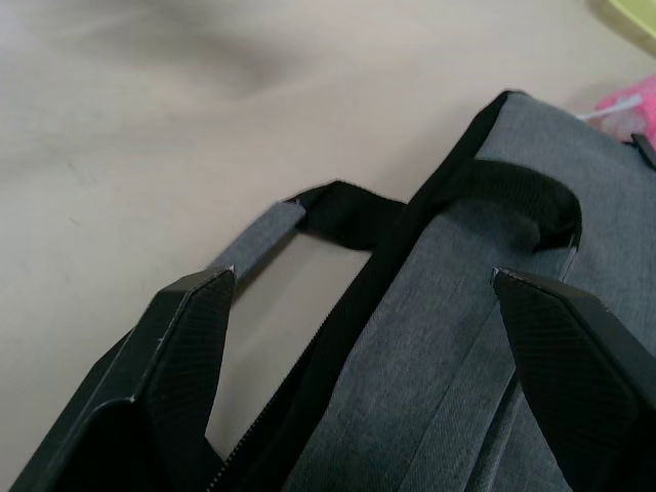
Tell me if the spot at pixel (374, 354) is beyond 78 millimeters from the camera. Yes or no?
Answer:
yes
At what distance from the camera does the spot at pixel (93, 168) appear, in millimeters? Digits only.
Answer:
175
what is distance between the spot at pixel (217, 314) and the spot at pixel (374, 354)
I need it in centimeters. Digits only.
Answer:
4.7
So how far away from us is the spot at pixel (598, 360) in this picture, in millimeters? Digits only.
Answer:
64
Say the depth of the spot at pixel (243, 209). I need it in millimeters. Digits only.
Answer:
180
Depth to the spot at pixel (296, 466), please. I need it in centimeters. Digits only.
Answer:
9.7
